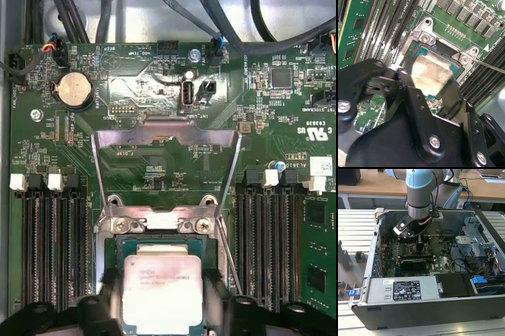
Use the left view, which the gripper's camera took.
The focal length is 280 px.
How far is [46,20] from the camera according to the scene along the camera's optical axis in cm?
17.9

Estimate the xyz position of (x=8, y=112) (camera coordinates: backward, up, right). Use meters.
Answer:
(-0.159, 0.033, -0.095)

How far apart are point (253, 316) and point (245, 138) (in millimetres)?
97

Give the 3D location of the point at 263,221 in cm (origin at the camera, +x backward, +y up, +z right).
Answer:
(-16.4, -3.1, 5.5)

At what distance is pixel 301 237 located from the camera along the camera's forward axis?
0.521ft

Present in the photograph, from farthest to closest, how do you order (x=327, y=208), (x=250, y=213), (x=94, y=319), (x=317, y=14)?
(x=317, y=14) → (x=250, y=213) → (x=327, y=208) → (x=94, y=319)

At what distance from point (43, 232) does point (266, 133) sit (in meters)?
0.143

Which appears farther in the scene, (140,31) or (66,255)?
(140,31)

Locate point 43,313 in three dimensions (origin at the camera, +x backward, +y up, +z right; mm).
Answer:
(-96, -53, -45)

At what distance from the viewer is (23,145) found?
15.9 centimetres

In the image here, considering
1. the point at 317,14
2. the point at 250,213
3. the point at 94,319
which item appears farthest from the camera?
the point at 317,14

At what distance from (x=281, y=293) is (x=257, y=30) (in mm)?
160

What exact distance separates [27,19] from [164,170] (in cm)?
13.5

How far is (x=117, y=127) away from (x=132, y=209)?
4.9 cm

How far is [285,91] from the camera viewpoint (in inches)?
6.74

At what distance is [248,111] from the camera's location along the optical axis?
169mm

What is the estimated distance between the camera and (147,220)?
0.156m

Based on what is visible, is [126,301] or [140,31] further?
[140,31]

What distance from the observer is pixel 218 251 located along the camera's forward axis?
0.531 feet

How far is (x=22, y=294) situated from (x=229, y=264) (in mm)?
121

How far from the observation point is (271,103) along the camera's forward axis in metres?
0.170

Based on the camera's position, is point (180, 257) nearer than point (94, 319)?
No

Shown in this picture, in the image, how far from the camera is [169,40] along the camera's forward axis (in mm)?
165
